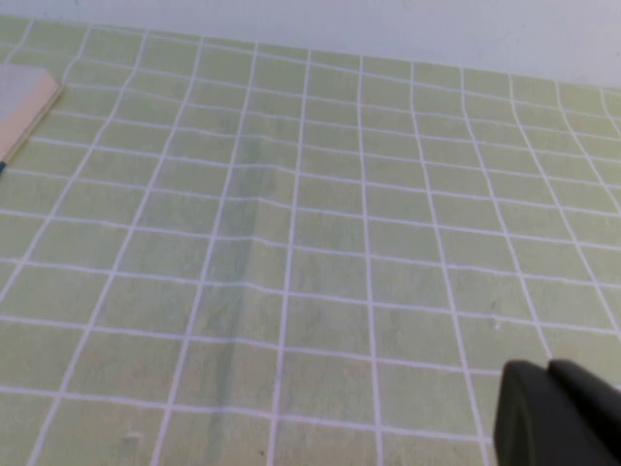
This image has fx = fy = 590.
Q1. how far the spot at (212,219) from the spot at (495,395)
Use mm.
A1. ~189mm

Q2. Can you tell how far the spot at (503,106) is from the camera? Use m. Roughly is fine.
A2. Maybe 0.53m.

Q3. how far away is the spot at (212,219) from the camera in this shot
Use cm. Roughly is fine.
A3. 36cm, roughly.

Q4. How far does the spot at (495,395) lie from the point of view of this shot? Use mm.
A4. Estimated at 289mm.

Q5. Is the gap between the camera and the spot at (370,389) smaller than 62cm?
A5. Yes

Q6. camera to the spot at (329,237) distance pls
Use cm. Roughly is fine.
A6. Depth: 36cm.

